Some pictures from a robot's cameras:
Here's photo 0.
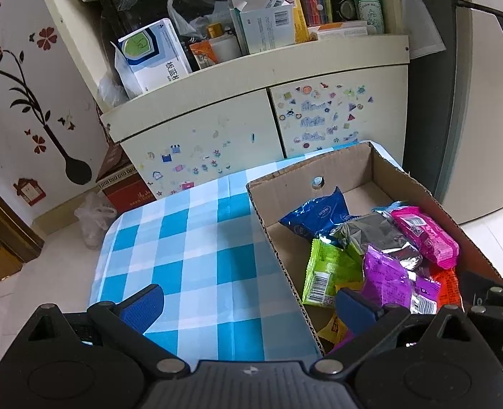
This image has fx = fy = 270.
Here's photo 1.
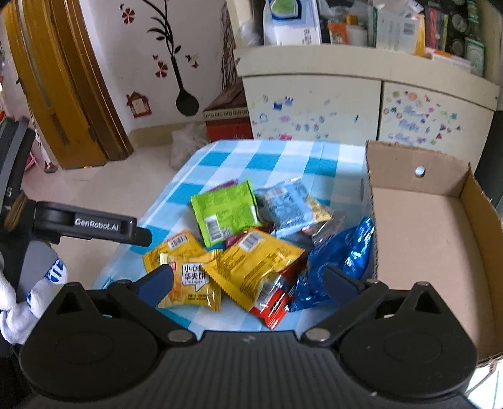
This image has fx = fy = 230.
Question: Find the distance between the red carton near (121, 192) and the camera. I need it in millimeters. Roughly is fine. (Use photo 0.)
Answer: Approx. 675 millimetres

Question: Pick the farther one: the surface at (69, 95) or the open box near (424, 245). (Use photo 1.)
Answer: The surface at (69, 95)

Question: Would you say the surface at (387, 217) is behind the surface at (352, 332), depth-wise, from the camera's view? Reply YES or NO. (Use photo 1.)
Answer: YES

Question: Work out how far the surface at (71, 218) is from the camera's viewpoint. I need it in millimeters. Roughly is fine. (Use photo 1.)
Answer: Approx. 126 millimetres

